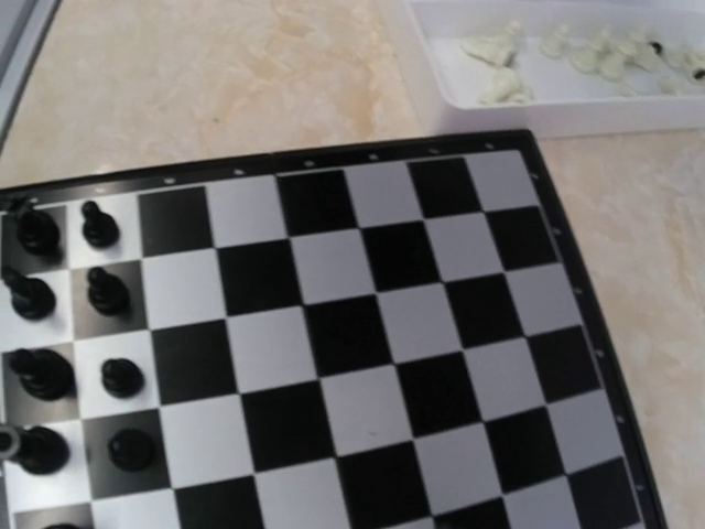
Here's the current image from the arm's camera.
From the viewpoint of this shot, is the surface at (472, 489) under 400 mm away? Yep
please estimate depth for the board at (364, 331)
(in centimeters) The board at (364, 331) has a depth from the camera of 23.4 cm.
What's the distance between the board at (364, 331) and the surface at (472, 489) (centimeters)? Measured in 3D, the distance from the board at (364, 331) to the surface at (472, 489) is 7.9 cm.
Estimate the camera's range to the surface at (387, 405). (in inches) The estimated depth of the surface at (387, 405) from the camera is 8.8 in.
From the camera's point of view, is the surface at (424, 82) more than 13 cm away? Yep
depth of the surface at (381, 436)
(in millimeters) Measured from the camera, the surface at (381, 436) is 218 mm away.
